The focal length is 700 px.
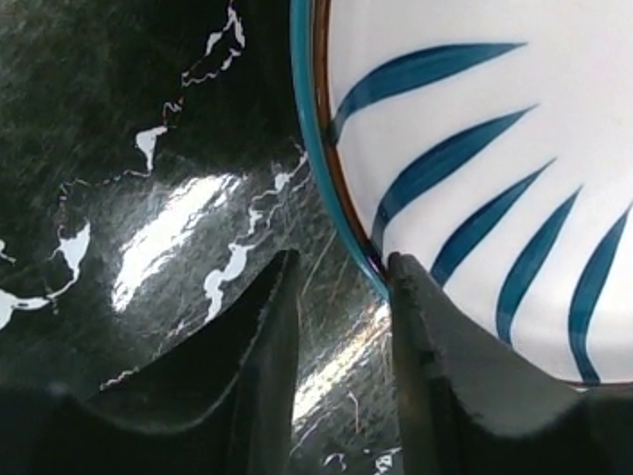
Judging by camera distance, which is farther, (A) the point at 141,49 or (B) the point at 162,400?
(A) the point at 141,49

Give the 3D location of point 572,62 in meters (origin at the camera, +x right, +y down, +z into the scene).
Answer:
(0.057, -0.039, 0.149)

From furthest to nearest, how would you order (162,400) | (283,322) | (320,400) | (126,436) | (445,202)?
(320,400), (445,202), (283,322), (162,400), (126,436)

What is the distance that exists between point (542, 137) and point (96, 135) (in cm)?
10.5

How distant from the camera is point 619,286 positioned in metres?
0.186

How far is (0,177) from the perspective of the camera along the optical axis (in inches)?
6.71

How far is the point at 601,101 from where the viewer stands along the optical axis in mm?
157

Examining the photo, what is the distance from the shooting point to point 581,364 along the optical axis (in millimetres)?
191

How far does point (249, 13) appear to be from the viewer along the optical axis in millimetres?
164

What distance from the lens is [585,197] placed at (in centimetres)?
17.0

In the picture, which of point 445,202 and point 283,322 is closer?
point 283,322

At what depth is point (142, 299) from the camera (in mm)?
194

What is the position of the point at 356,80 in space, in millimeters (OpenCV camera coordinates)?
(8, -31, 134)

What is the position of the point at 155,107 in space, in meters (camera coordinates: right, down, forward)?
(-0.039, -0.032, 0.170)

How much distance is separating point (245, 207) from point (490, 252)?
64 millimetres

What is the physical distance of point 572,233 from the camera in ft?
0.571

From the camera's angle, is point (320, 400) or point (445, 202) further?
point (320, 400)

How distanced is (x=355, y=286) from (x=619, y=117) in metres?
0.087

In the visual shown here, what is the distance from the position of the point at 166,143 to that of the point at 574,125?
3.87 inches

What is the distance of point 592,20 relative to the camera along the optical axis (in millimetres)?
145

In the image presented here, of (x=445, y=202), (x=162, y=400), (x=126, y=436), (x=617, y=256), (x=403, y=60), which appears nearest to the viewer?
(x=126, y=436)

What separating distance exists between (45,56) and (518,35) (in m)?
0.105

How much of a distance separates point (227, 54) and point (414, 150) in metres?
0.053
